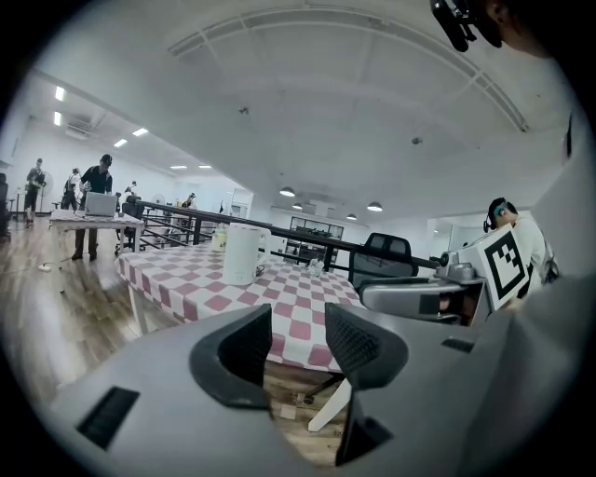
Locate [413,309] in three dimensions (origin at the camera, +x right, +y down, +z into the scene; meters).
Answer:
(0.108, 0.069, 0.103)

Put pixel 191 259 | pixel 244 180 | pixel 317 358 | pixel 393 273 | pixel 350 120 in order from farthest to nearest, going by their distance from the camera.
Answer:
pixel 244 180, pixel 350 120, pixel 393 273, pixel 191 259, pixel 317 358

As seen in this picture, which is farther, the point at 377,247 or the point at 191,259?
the point at 377,247

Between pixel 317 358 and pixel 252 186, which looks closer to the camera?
pixel 317 358

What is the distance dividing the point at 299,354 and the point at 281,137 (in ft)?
13.52

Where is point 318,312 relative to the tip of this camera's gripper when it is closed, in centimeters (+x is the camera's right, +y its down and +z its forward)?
(6.3, 23.1, 37.8)

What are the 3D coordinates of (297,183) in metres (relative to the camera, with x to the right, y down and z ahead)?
(-0.063, -2.267, 5.678)

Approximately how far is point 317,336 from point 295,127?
3.73 meters

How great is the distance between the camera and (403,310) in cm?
10.8

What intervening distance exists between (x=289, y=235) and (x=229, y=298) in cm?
81.6

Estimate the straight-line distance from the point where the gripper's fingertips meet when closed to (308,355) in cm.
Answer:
33.6

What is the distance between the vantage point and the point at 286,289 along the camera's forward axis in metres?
0.63

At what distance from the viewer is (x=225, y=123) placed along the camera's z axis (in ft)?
7.78

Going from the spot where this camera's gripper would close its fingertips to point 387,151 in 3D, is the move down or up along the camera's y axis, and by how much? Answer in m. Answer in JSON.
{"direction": "up", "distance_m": 2.069}

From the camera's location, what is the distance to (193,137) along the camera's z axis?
6.555 feet

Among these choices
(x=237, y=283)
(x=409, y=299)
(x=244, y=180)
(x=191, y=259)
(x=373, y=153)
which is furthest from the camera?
(x=244, y=180)

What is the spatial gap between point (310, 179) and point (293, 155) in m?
1.44

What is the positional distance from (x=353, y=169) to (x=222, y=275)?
14.326ft

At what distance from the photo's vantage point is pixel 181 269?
20.42 inches

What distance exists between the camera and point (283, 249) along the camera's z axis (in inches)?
345.91

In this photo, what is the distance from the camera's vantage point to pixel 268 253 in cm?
65.4

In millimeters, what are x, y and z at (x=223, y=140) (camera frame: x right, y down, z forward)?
(-1743, -2252, 2661)

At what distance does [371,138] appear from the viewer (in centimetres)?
253.3

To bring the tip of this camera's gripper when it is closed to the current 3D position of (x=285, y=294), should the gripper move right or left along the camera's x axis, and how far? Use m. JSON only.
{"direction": "left", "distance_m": 0.067}

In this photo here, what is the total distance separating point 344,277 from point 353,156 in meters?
3.50

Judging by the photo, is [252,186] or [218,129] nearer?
[218,129]

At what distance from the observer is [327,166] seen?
4075 millimetres
